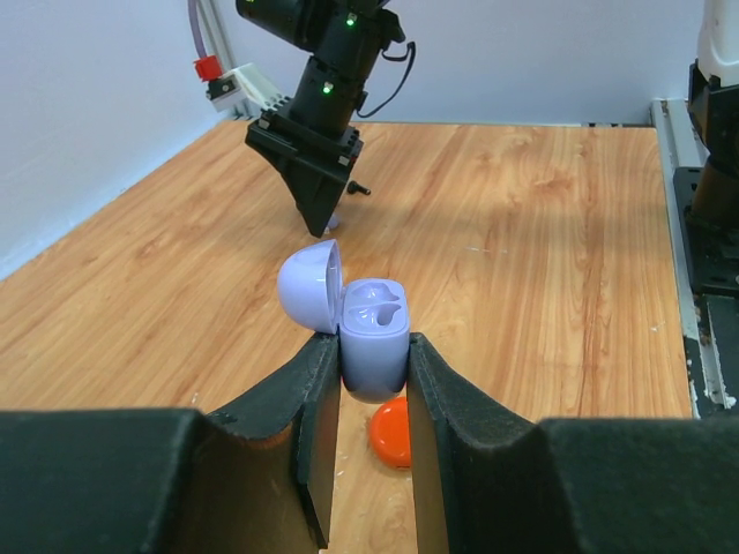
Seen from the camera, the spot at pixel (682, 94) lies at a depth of 630 millimetres.
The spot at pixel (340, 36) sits 377 millimetres from the camera.
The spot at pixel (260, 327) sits 413 millimetres from the camera.
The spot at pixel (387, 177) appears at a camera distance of 587 millimetres.
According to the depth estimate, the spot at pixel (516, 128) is 639 millimetres from the camera.
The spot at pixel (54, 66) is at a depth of 584 millimetres.
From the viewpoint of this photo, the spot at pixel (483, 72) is 706 millimetres away.
